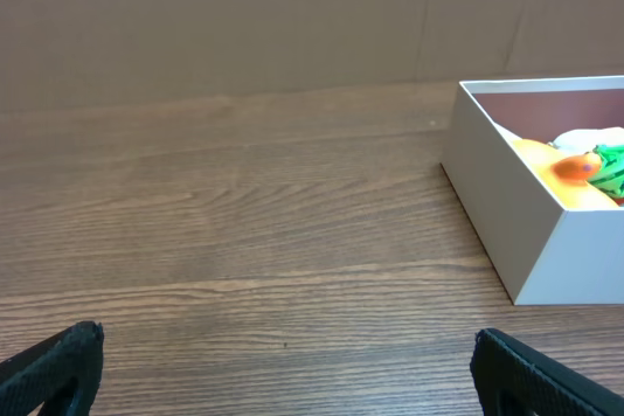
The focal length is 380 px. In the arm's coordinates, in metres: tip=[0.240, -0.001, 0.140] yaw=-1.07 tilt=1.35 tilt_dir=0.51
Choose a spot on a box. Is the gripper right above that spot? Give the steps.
Box: at (573, 256)
Spot straight below the gripper: below the image
Gap right in the image: about 0.178 m
Gap up in the image: about 0.117 m
Image right, in the arm's axes = (cos(yaw), sin(yaw)) = (cos(-1.07), sin(-1.07)) = (0.480, -0.877)
Image up, in the arm's axes = (-sin(yaw), cos(yaw)) = (0.877, 0.480)
Move = gap right * image right + gap up * image up = 0.178 * (0.480, -0.877) + 0.117 * (0.877, 0.480) = (0.188, -0.100) m
Goal = tip + move = (0.240, -0.001) + (0.188, -0.100) = (0.428, -0.101) m
Length of the move = sqrt(0.188^2 + (-0.100)^2) = 0.213 m
Lined up (within 0.02 m)? 0.213 >= 0.02, so no
